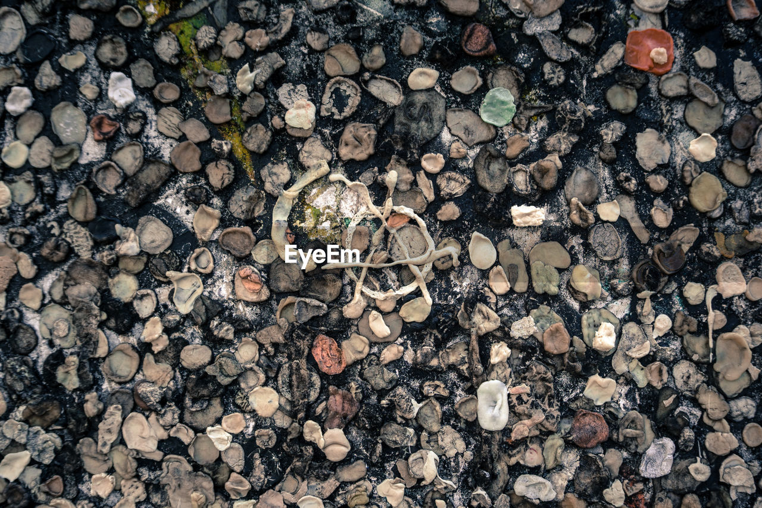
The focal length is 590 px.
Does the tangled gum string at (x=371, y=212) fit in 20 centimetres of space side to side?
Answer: yep
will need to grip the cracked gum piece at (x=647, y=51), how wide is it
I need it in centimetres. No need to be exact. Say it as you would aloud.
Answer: three centimetres
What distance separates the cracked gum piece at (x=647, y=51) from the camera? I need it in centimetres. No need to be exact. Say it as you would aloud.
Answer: thirty-three centimetres
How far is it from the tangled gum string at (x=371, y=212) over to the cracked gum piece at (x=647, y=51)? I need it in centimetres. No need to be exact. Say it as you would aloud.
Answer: eighteen centimetres
